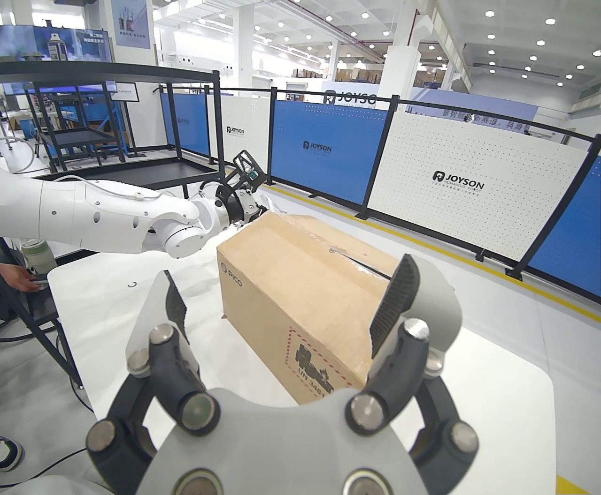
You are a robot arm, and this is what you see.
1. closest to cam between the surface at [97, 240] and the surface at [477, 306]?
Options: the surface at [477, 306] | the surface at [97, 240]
the surface at [97, 240]
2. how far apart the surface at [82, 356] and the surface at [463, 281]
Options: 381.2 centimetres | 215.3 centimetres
215.3 centimetres
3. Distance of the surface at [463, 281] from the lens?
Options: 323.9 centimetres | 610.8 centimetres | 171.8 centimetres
171.8 centimetres
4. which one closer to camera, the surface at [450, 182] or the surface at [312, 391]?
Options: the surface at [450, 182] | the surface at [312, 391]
the surface at [312, 391]
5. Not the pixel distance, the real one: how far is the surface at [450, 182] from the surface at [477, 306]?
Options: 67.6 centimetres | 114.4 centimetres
114.4 centimetres
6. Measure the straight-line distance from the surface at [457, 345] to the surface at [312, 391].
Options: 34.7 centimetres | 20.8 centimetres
34.7 centimetres
